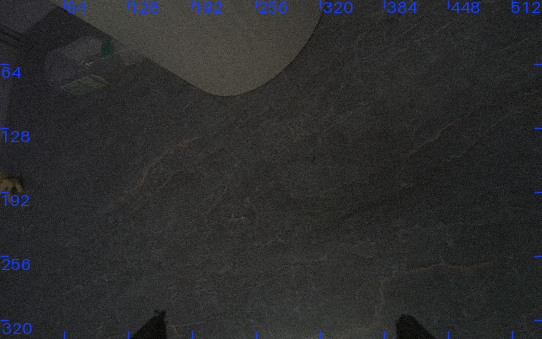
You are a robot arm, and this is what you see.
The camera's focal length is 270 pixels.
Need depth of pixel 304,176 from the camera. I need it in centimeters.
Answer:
Looks like 26.5 cm.
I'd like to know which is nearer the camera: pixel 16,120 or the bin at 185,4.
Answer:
The bin at 185,4.
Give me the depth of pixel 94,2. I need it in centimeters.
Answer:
18.9 cm, roughly.
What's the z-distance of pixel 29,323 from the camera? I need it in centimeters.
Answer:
Roughly 44.7 cm.
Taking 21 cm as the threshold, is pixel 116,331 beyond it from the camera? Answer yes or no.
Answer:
yes
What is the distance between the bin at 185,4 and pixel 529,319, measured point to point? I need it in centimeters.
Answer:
31.1 cm or so.
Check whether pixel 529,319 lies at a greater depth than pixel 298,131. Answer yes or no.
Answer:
no
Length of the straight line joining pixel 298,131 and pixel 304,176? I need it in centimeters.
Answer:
I get 4.6 cm.
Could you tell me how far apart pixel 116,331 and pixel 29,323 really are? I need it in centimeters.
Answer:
Around 22.6 cm.
